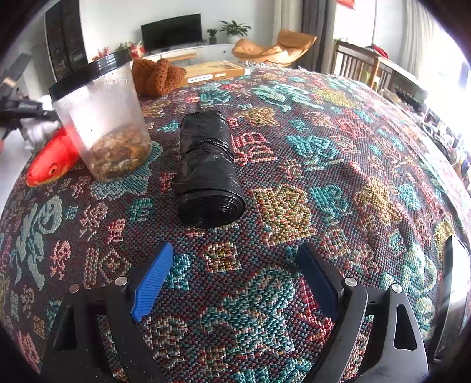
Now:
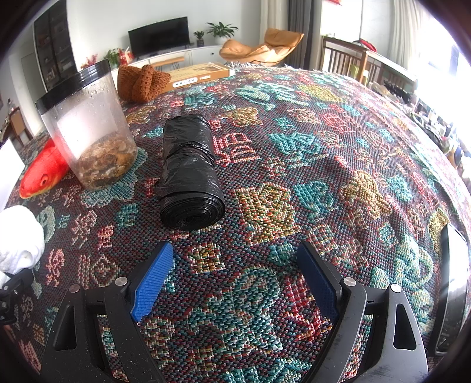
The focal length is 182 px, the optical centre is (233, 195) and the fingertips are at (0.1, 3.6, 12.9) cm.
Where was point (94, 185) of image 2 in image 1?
[106, 176]
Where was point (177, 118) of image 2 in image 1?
[195, 114]
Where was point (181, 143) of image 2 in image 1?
[201, 139]
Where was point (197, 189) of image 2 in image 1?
[218, 186]
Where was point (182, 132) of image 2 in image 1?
[201, 127]
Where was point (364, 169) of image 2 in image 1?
[376, 176]
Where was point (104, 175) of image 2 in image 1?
[117, 167]
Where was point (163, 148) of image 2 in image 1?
[180, 143]
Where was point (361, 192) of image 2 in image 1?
[373, 199]
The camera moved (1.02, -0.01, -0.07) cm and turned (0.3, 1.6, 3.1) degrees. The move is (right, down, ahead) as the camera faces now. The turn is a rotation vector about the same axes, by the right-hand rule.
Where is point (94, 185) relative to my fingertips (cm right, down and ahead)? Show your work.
In image 1: (106, 176)
Lens distortion: too large to triangulate
Depth ≈ 15.5 cm
Right of the camera ≈ -15.0 cm
Down from the camera ≈ -1.1 cm
Offset = (right, down, depth) − fingertips = (-15.0, -1.1, 15.5) − (0.1, 3.6, 12.9) = (-15.1, -4.7, 2.6) cm
Would the fingertips close on that exact spot? no
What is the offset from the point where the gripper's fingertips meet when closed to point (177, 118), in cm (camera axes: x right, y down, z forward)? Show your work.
In image 1: (195, 114)
Lens distortion: too large to triangulate
Depth ≈ 15.8 cm
Right of the camera ≈ -5.4 cm
Down from the camera ≈ -7.3 cm
Offset = (right, down, depth) − fingertips = (-5.4, -7.3, 15.8) − (0.1, 3.6, 12.9) = (-5.5, -10.9, 2.9) cm
Would the fingertips close on that exact spot? no
